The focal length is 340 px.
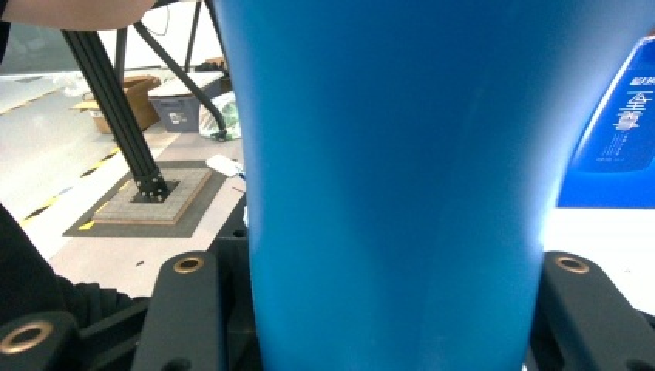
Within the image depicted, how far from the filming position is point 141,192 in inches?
64.18

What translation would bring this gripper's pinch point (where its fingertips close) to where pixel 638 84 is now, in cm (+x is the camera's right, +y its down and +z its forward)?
(23.9, -8.7, 15.3)

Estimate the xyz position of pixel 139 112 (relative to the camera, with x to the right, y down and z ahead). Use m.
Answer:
(-1.348, -0.526, 2.406)

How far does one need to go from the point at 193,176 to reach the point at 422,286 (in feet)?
6.143

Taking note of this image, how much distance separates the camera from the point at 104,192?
1.769 meters

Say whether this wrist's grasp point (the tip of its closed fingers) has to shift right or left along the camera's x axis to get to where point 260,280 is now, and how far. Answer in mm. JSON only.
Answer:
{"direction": "left", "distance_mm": 22}

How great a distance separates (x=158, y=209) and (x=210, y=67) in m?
1.644

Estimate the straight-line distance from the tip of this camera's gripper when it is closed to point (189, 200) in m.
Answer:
1.646

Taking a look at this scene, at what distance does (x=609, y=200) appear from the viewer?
0.331 meters

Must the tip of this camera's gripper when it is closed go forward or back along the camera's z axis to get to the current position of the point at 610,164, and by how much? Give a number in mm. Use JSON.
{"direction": "forward", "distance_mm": 194}

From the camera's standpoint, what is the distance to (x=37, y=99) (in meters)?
3.387

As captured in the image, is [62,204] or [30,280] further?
[62,204]

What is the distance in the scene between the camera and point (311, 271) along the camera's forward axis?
0.055 metres

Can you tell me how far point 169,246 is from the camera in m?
1.370

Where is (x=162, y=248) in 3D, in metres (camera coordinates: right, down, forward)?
(-0.671, 0.258, 1.368)

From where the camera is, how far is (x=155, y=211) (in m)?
1.554

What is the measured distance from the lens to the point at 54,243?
1.455 meters

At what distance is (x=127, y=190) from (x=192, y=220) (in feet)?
1.636

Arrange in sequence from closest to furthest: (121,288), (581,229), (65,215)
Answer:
(581,229) < (121,288) < (65,215)

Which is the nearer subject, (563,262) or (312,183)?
(312,183)

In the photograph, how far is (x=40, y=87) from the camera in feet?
12.294

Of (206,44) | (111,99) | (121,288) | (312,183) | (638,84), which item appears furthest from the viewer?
(206,44)

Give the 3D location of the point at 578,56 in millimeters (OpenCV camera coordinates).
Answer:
(30, -15, 39)

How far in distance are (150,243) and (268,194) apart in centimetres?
154.9

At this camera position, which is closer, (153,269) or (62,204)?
(153,269)

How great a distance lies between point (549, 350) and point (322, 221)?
0.055 metres

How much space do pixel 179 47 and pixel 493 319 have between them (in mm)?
3374
